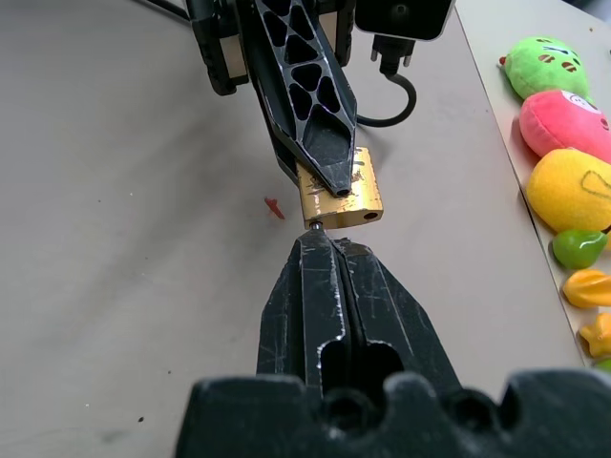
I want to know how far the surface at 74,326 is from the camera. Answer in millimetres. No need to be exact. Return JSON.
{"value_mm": 151}

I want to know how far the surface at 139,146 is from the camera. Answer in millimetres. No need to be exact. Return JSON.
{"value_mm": 203}

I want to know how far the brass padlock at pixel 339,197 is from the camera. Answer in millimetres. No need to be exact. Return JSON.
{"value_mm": 121}

